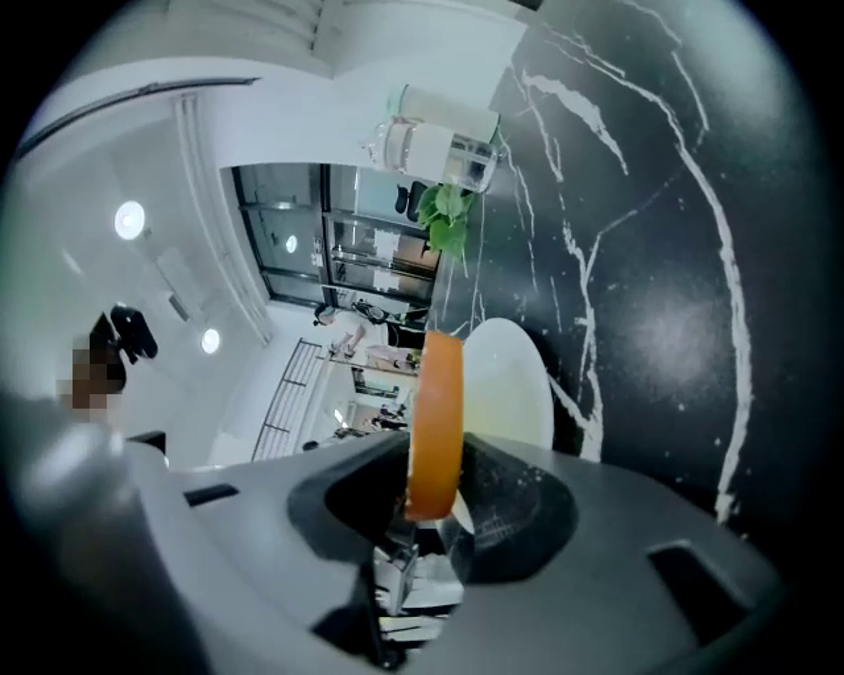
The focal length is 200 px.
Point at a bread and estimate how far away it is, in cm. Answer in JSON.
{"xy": [434, 423], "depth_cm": 8.8}
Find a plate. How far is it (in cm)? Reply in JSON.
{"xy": [508, 384], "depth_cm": 12.5}
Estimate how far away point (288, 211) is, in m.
2.850
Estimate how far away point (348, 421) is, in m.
4.601
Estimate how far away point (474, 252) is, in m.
0.263
